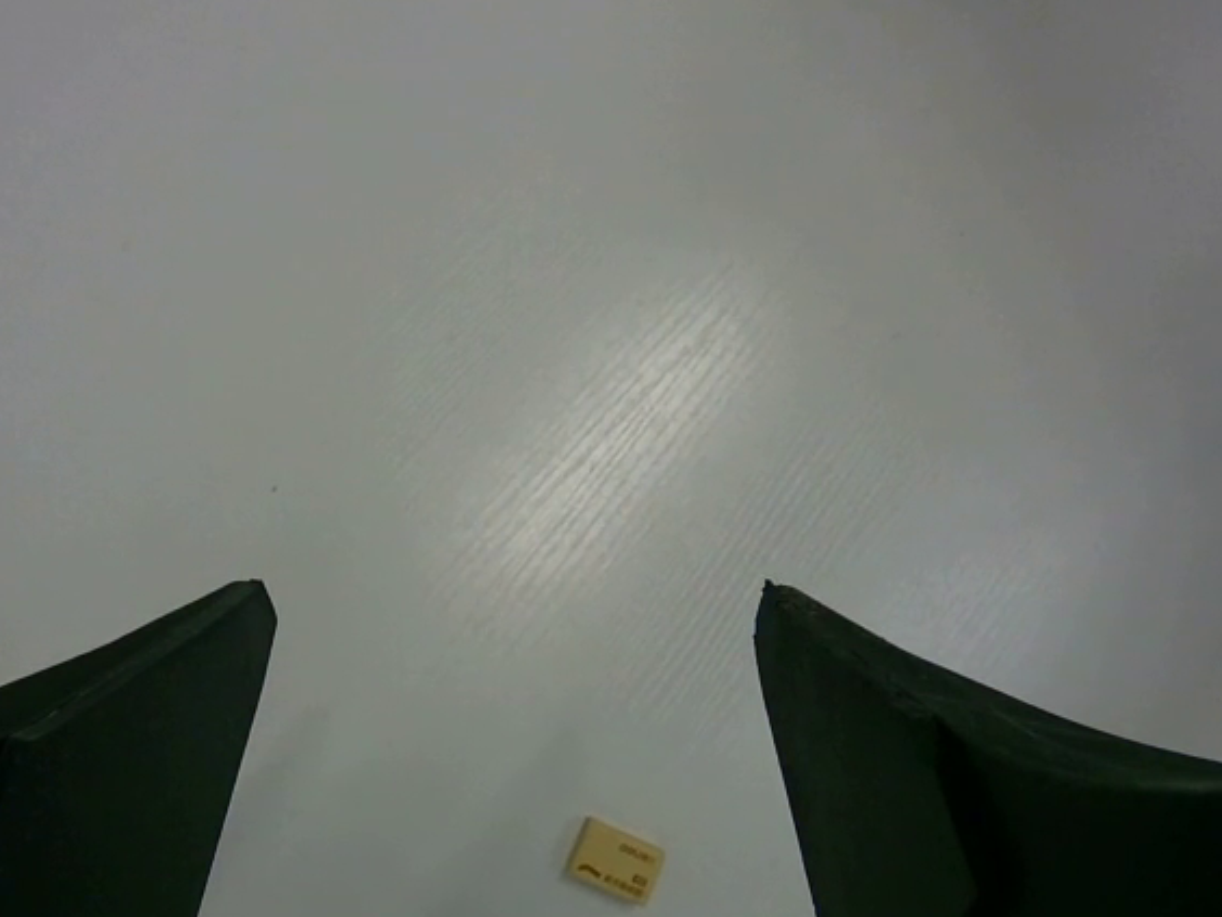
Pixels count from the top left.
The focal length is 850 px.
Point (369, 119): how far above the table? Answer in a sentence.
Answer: Its height is 0.0 centimeters.
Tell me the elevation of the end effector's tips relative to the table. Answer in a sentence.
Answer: The drop is 20.4 centimeters.
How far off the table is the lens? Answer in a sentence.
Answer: It's 35.4 centimeters up.
